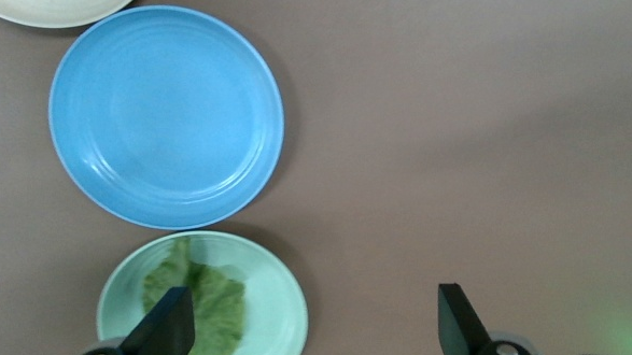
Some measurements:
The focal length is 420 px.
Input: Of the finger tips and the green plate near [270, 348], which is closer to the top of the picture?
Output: the finger tips
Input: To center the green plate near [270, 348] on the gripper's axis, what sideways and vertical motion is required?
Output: left by 6.3 cm, then down by 18.6 cm
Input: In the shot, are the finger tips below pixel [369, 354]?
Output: no
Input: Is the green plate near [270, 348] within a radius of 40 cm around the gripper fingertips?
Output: yes
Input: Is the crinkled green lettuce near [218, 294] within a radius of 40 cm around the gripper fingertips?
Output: yes
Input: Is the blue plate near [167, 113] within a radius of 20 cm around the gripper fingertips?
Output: no
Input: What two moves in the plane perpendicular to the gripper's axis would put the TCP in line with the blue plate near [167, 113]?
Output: left by 14.8 cm, then up by 5.8 cm
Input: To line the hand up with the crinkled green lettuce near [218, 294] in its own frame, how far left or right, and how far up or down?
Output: left by 11.2 cm, then down by 12.2 cm
